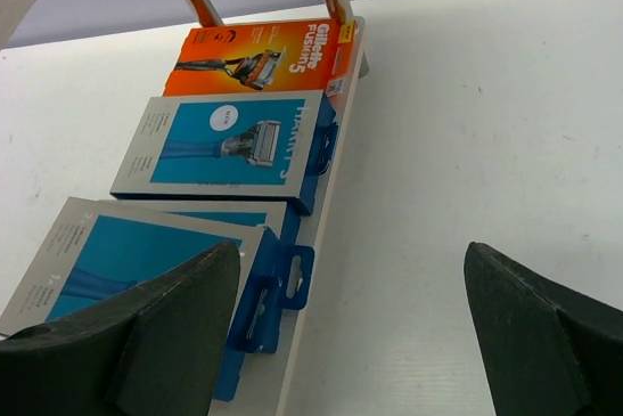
**Question:** Work out how far the orange pack is from the camera's viewpoint. Roughly is fine.
**Answer:** 45 centimeters

**Question:** How far is the orange pack displaced sideways from the gripper fingers? Roughly is fine.
**Answer:** Left by 6 centimeters

